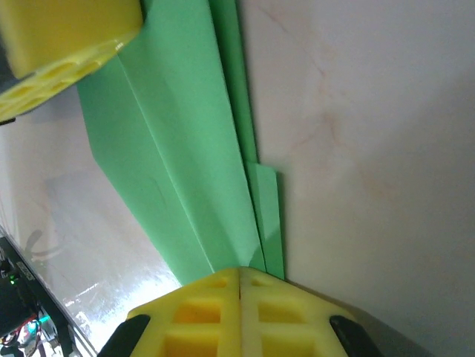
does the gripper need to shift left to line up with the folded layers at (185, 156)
Yes
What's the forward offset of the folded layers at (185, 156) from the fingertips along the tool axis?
Approximately 1.8 centimeters
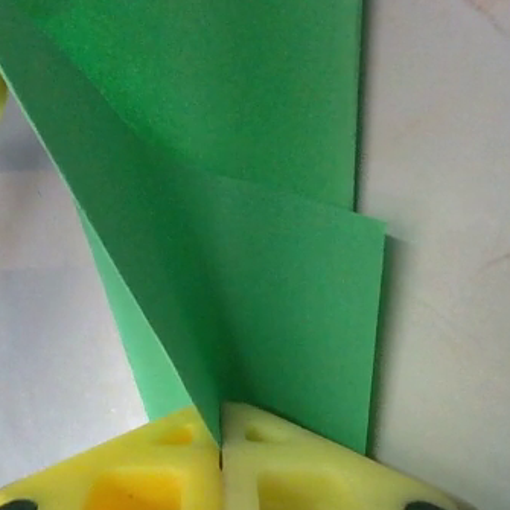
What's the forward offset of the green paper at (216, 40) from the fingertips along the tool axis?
Approximately 1.8 centimeters
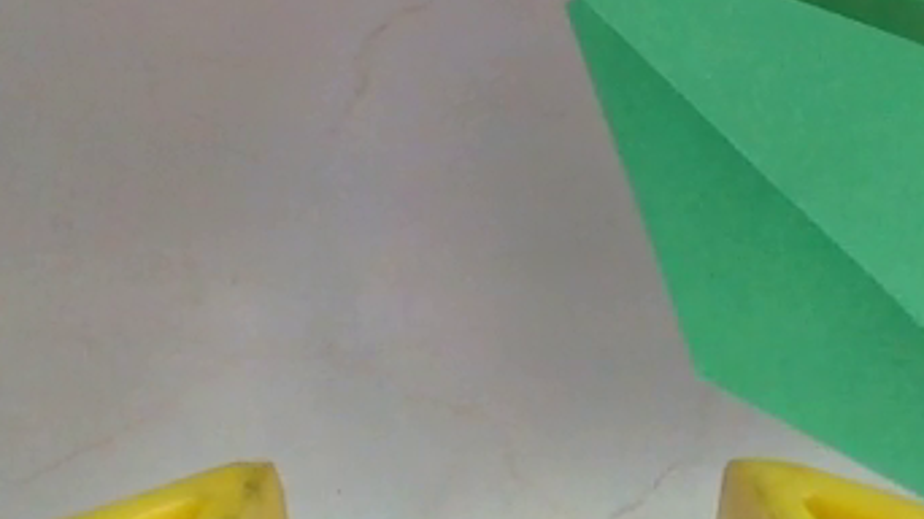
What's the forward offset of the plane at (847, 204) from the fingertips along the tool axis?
Approximately 12.3 centimeters
